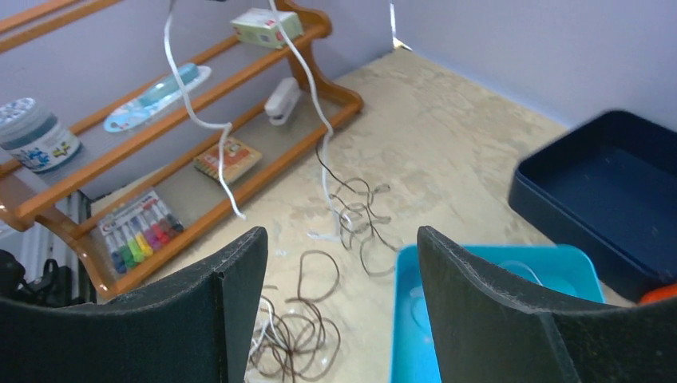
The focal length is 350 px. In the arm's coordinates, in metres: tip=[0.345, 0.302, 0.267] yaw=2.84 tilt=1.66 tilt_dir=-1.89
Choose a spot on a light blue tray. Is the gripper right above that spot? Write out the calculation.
Light blue tray: pixel (560, 265)
Going straight down, the gripper lands: below the picture
Offset right in the picture: about 0.182 m
Offset up in the picture: about 0.102 m
Picture right, in the arm's axes = (cos(yaw), sin(yaw)) = (cos(2.84), sin(2.84)) = (-0.955, 0.297)
Picture up, in the arm's axes = (-sin(yaw), cos(yaw)) = (-0.297, -0.955)
Move = offset right * picture right + offset up * picture up = 0.182 * (-0.955, 0.297) + 0.102 * (-0.297, -0.955) = (-0.204, -0.043) m
Target = tip + move = (0.345, 0.302) + (-0.204, -0.043) = (0.141, 0.259) m
Length of the move = sqrt((-0.204)^2 + (-0.043)^2) = 0.208 m
Lined up (within 0.02 m)? 0.208 >= 0.02, so no
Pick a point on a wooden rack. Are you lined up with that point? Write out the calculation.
Wooden rack: pixel (26, 207)
Going straight down, the gripper lands: below the picture
Offset right in the picture: about -0.375 m
Offset up in the picture: about 0.162 m
Picture right, in the arm's axes = (cos(yaw), sin(yaw)) = (cos(2.84), sin(2.84)) = (-0.955, 0.297)
Picture up, in the arm's axes = (-sin(yaw), cos(yaw)) = (-0.297, -0.955)
Move = offset right * picture right + offset up * picture up = -0.375 * (-0.955, 0.297) + 0.162 * (-0.297, -0.955) = (0.310, -0.266) m
Target = tip + move = (0.345, 0.302) + (0.310, -0.266) = (0.655, 0.036) m
Length of the move = sqrt(0.310^2 + (-0.266)^2) = 0.408 m
Lined up (within 0.02 m)? 0.408 >= 0.02, so no
